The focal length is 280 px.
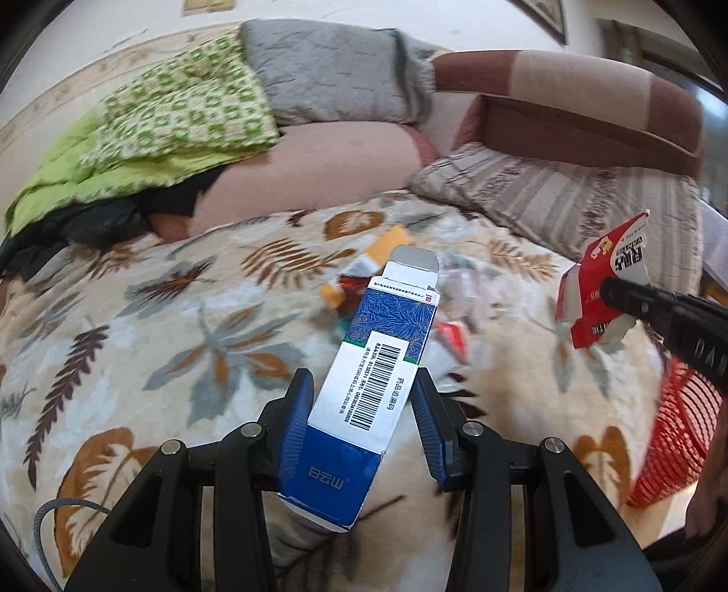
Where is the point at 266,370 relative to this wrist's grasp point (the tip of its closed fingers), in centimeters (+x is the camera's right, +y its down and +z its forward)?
(-8.2, 2.2, 9.4)

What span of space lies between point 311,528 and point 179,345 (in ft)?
0.684

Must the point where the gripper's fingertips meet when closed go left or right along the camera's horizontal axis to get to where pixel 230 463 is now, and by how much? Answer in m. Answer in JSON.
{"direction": "left", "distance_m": 0.035}

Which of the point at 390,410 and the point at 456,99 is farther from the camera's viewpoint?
the point at 456,99

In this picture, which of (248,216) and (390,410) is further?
(248,216)

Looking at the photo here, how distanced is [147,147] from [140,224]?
0.516 feet

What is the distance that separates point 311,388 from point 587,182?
746mm

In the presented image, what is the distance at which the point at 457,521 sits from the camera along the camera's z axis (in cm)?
12.3

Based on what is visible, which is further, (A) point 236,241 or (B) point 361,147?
(B) point 361,147

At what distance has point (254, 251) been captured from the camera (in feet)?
1.330

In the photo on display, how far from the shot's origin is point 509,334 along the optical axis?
26.7 cm

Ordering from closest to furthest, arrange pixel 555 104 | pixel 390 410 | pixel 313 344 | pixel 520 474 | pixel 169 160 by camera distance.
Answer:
pixel 520 474 < pixel 390 410 < pixel 313 344 < pixel 169 160 < pixel 555 104

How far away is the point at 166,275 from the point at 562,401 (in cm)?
51.4

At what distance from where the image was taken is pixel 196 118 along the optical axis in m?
0.408

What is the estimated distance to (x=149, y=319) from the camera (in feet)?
0.852

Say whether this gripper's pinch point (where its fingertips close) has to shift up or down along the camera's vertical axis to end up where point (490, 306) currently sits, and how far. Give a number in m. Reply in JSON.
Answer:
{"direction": "up", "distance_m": 0.031}

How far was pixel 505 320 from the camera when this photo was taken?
0.288m

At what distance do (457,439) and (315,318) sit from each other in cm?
22.7

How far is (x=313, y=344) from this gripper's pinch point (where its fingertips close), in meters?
0.133

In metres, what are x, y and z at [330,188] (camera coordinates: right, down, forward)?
(-0.076, -0.270, 0.620)

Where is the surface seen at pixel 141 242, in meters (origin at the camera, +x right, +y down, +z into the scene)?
(-0.451, -0.124, 0.430)

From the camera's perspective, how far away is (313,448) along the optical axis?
0.099 metres

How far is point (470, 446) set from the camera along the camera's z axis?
0.071 meters

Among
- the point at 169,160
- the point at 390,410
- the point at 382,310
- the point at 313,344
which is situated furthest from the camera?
the point at 169,160

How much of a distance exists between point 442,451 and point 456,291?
0.671ft

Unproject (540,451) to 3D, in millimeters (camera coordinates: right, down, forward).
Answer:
(54, 45, 64)

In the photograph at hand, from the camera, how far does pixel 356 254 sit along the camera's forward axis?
0.396 meters
